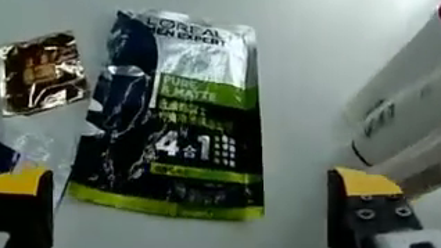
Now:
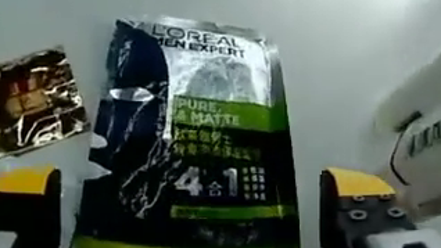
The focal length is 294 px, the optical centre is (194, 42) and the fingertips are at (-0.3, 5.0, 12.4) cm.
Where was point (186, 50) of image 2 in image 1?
[174, 38]
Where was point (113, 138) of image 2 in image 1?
[108, 105]
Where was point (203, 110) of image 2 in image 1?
[184, 86]
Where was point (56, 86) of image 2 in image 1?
[64, 61]
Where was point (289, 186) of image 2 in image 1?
[256, 157]
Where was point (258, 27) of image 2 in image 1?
[244, 24]
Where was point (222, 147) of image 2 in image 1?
[198, 117]
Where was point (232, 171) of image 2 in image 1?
[205, 138]
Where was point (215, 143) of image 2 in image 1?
[193, 114]
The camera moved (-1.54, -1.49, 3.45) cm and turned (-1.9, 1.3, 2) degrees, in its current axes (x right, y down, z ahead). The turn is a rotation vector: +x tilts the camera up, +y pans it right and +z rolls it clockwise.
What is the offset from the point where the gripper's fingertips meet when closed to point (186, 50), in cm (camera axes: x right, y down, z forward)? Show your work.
Same point in image 1: (174, 38)
Lens distortion: small
Corrected for the turn = (174, 38) rotated by (1.9, -1.3, -2) degrees = (167, 29)
Parallax in y = 29 - 50 = -21 px
Pixels from centre = 29 - 42 = -13 px
Depth = (focal length · move down - pixels from centre · move ahead) / parallax = (294 · (-1.49) - (-13) · 3.45) / (-21) = (-438.06 - (-44.85)) / (-21) = -393.21 / (-21) = 18.7 cm
Right of the camera = (x - centre x) · depth / focal length = (186 - 194) · 18.7 / 294 = -0.5 cm
Down from the camera = (y - centre y) · depth / focal length = (50 - 42) · 18.7 / 294 = 0.5 cm
Offset = (right, down, depth) - fingertips = (-0.5, 0.5, 18.7) - (-0.3, 5.0, 12.4) = (-0.2, -4.5, 6.3) cm
Between the fingers? no
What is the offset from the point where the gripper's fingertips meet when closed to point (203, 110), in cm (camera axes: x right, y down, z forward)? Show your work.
Same point in image 1: (184, 86)
Lens distortion: small
Corrected for the turn = (184, 86) rotated by (1.9, -1.3, -2) degrees = (179, 77)
Parallax in y = 77 - 110 = -33 px
Pixels from centre = 77 - 42 = 35 px
Depth = (focal length · move down - pixels from centre · move ahead) / parallax = (294 · (-1.49) - 35 · 3.45) / (-33) = (-438.06 - 120.75) / (-33) = -558.81 / (-33) = 16.9 cm
Right of the camera = (x - centre x) · depth / focal length = (203 - 194) · 16.9 / 294 = 0.5 cm
Down from the camera = (y - centre y) · depth / focal length = (110 - 42) · 16.9 / 294 = 3.9 cm
Offset = (right, down, depth) - fingertips = (0.5, 3.9, 16.9) - (-0.3, 5.0, 12.4) = (0.8, -1.1, 4.5) cm
Between the fingers? no
